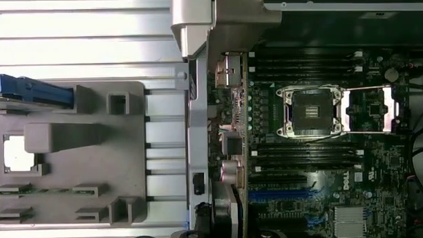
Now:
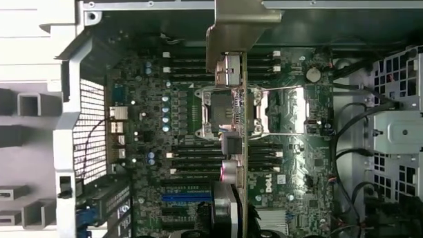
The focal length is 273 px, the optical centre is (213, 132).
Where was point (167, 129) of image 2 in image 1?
[250, 127]
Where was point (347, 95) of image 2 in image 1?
[421, 94]
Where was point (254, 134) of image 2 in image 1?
[334, 133]
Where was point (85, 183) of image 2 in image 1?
hidden
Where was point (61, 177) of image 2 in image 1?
[194, 173]
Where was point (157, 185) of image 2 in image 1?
hidden
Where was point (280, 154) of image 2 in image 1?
[362, 152]
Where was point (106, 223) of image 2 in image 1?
hidden
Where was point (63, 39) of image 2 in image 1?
[197, 39]
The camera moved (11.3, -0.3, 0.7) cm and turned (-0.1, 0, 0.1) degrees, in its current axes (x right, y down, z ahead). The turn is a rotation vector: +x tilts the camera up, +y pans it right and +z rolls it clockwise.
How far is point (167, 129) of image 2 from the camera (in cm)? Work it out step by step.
Match in image 1: (250, 127)
Lens distortion: small
Corrected for the turn = (250, 127) rotated by (0.1, 0, -0.1) degrees = (250, 126)
Disparity in x = 250 − 167 = 83 px
Pixels from centre = 250 − 213 = 37 px
Depth = (focal length × move right − pixels from centre × move ahead) ÷ disparity = (273 × 11.3 − 37 × 0.7) ÷ 83 = (3084.9 − 25.9) ÷ 83 = 3059 ÷ 83 = 36.9 cm
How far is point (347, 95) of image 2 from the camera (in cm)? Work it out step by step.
Match in image 1: (421, 94)
Lens distortion: small
Corrected for the turn = (421, 94) rotated by (0.1, 0, -0.1) degrees = (421, 93)
Disparity in x = 421 − 347 = 74 px
Pixels from centre = 421 − 213 = 208 px
Depth = (focal length × move right − pixels from centre × move ahead) ÷ disparity = (273 × 11.3 − 208 × 0.7) ÷ 74 = (3084.9 − 145.6) ÷ 74 = 2939.3 ÷ 74 = 39.7 cm
